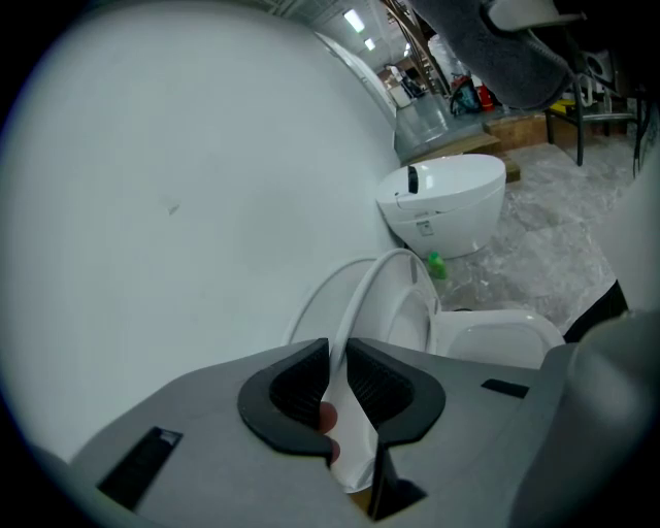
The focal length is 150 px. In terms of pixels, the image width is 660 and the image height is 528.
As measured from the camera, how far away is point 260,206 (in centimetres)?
34.9

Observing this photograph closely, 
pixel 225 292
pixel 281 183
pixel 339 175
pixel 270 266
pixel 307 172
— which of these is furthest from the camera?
pixel 339 175

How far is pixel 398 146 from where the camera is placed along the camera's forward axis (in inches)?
61.67

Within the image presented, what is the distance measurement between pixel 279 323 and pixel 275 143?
1.694 ft

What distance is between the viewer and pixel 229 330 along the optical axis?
0.869 feet

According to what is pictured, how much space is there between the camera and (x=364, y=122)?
973 mm

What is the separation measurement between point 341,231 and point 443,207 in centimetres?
46.8

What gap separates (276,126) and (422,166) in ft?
2.482

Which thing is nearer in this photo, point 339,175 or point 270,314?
point 270,314

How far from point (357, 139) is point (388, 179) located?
0.319m

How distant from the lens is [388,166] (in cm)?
111.3

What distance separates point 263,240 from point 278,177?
19.4cm

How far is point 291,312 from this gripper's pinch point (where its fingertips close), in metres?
0.298

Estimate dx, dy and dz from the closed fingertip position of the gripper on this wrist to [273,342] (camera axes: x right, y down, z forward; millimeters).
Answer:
(-148, 135, 219)

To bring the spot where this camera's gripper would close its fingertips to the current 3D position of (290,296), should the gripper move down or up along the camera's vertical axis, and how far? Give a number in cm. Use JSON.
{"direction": "down", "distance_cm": 3.2}

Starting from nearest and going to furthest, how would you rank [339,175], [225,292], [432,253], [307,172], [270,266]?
[225,292] < [270,266] < [307,172] < [339,175] < [432,253]

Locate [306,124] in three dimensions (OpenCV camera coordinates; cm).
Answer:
(-10.8, -56.1, 50.3)

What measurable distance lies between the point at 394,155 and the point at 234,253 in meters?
1.738

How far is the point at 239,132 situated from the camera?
0.312 meters

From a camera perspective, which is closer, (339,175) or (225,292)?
(225,292)

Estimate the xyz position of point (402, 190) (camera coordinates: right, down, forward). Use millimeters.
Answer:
(337, -353, 682)

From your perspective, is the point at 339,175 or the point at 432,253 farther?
the point at 432,253

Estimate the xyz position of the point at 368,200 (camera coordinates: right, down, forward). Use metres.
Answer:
(0.179, -0.317, 0.752)

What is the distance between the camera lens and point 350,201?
0.631 meters

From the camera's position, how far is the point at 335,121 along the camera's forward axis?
2.187 feet

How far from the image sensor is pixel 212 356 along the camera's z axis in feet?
0.755

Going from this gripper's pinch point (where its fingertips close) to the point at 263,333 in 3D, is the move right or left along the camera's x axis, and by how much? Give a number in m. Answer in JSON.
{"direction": "left", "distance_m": 0.165}
